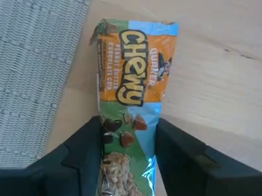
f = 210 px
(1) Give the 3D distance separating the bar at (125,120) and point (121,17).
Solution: 0.056 metres.
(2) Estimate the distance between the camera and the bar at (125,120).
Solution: 0.091 metres.
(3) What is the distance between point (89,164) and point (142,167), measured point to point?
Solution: 0.033 metres.
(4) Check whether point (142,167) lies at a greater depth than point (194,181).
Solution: Yes.
